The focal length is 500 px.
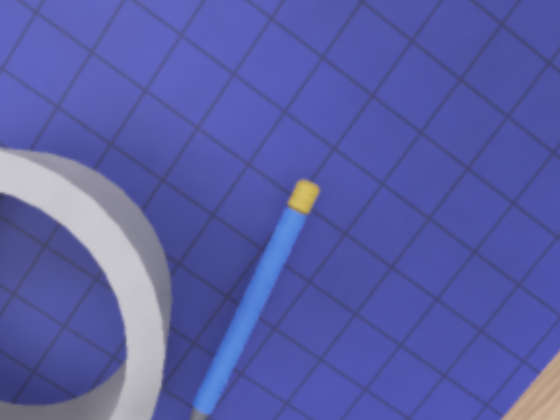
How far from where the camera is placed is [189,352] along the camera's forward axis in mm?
161

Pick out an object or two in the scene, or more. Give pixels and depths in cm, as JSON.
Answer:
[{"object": "pen", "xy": [251, 304], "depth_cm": 15.6}]

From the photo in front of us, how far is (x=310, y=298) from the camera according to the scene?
0.548 ft

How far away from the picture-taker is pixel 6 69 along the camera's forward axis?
14.5 cm

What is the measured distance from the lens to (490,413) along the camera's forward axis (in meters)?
0.182

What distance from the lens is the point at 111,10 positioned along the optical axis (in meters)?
0.149

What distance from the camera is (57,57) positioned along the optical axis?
147 millimetres

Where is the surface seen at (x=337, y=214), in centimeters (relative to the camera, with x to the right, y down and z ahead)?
(1.7, 0.2, 16.6)

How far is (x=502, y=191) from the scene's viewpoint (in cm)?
17.5

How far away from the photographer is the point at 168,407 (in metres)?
0.162
